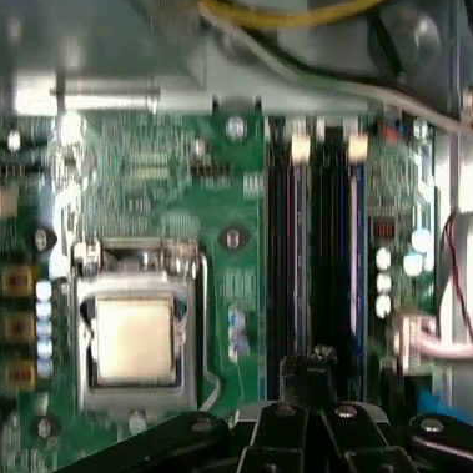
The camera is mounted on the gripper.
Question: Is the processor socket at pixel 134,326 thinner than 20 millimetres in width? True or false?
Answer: False.

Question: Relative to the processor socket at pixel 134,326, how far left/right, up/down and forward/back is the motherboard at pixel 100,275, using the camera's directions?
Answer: Left 13 millimetres, up 20 millimetres, forward 1 millimetre.

